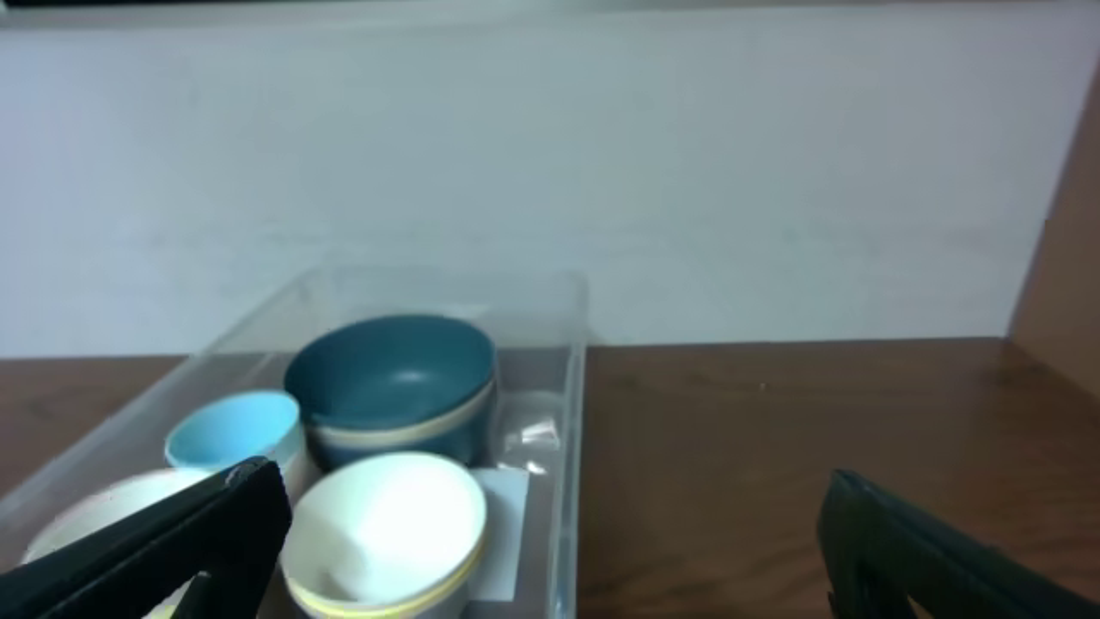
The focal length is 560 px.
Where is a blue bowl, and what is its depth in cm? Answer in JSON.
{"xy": [396, 368], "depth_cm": 51.5}
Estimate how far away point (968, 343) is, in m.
0.65
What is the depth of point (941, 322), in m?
0.65
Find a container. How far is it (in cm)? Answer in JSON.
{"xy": [525, 308], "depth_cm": 61.9}
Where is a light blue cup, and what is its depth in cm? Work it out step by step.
Location: (246, 427)
Endpoints: (177, 426), (304, 434)
Apparent size = √((304 − 177)² + (434 − 426)²) = 127 px
Physical size ≈ 7.7 cm
Depth = focal length × physical size ÷ apparent size = 560 × 7.7 ÷ 127 = 34.0 cm
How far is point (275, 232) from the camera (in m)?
0.60
